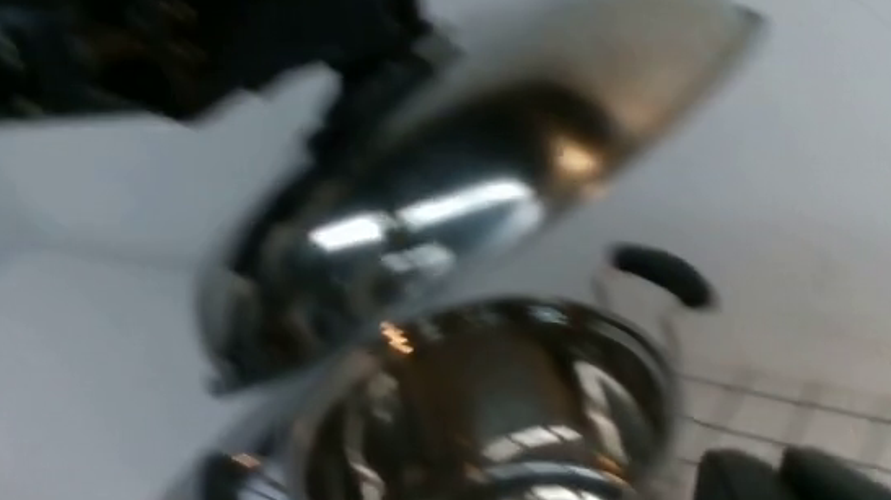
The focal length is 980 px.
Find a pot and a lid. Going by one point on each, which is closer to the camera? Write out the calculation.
Pot: pixel (473, 461), depth ~ 66.8 cm
Lid: pixel (546, 108), depth ~ 26.5 cm
Depths: 26.5 < 66.8
Closer: lid
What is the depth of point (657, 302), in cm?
73.8
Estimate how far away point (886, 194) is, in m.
0.591
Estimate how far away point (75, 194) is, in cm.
115.3
